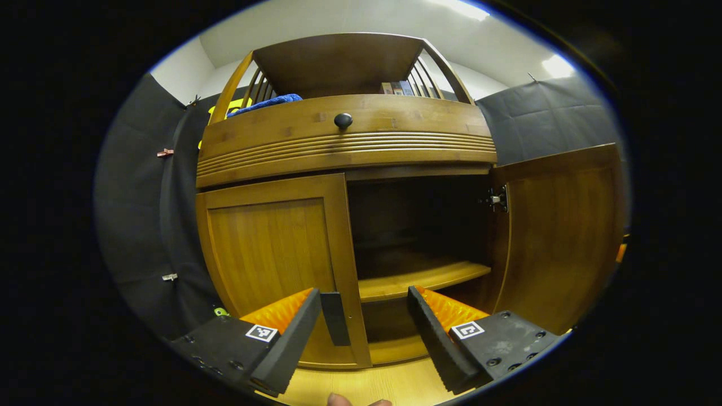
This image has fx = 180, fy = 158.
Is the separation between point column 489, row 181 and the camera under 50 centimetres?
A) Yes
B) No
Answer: A
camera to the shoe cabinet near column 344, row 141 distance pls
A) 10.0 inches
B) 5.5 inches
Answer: A
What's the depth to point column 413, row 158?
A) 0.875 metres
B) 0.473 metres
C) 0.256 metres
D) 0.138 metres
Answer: C
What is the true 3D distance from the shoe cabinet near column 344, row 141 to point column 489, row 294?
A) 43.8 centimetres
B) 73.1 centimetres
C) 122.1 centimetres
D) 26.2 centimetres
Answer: A
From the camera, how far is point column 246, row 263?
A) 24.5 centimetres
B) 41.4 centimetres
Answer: A
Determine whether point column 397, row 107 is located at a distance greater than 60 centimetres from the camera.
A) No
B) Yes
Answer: A
